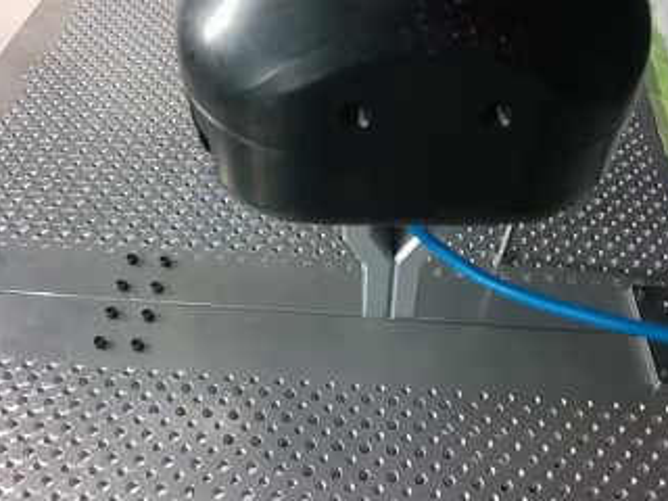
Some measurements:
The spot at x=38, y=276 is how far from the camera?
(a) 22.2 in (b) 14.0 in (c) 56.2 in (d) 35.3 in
(a)
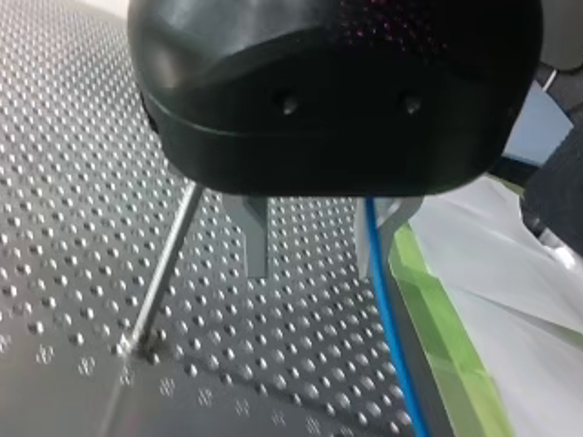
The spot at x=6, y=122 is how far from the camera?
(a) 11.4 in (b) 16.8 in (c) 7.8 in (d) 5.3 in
(b)
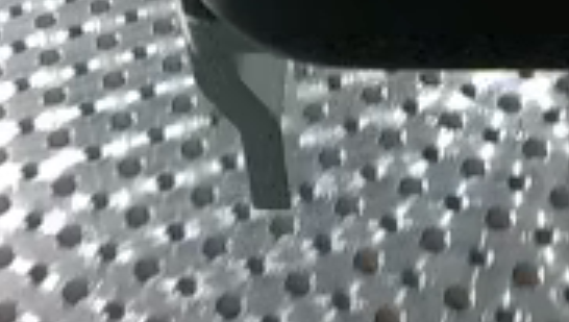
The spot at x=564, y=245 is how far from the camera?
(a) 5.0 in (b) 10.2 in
(b)
